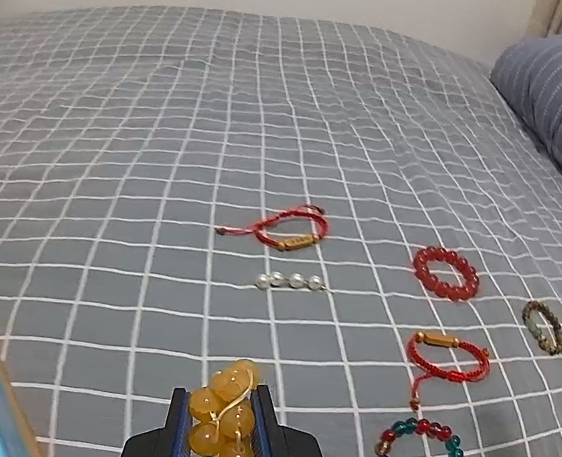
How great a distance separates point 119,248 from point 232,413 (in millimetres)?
266

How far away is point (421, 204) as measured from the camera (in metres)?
0.498

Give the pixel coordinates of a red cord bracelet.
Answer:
[291,230]

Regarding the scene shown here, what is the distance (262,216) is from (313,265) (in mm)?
79

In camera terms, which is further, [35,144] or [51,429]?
[35,144]

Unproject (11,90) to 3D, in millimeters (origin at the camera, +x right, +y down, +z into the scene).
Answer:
(-484, -287, 624)

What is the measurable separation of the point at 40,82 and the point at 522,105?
1.080m

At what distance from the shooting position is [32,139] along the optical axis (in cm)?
48.8

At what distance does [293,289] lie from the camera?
0.336 metres

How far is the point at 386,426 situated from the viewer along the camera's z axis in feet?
0.803

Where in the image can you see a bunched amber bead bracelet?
(226,421)

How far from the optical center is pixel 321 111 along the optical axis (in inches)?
26.72

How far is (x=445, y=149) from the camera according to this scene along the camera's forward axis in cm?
67.3

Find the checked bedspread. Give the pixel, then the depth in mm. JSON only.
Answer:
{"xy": [115, 147], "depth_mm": 488}

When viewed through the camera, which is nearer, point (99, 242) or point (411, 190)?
point (99, 242)

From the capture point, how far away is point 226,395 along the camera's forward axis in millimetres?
107

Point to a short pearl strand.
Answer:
(289,282)

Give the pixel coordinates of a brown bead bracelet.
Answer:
[545, 328]

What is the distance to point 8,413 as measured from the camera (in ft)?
0.474

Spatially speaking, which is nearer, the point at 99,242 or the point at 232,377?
the point at 232,377

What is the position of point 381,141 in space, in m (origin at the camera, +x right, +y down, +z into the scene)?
(0.160, -0.139, 0.627)

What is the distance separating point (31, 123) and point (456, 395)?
24.88 inches

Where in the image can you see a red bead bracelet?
[448,274]
